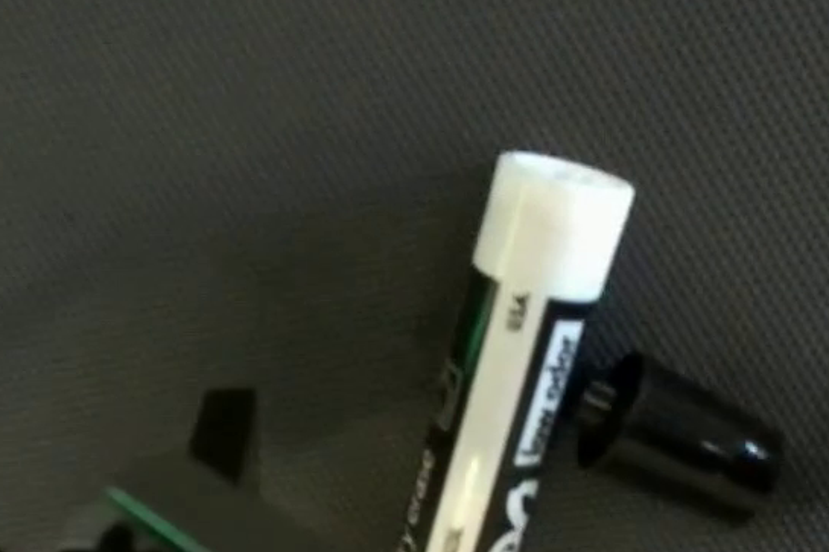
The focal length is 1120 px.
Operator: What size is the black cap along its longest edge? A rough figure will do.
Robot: 3 centimetres
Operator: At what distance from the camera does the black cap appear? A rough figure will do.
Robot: 16 centimetres
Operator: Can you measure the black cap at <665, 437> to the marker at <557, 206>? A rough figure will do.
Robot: 4 centimetres
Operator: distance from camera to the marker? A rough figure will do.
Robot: 14 centimetres
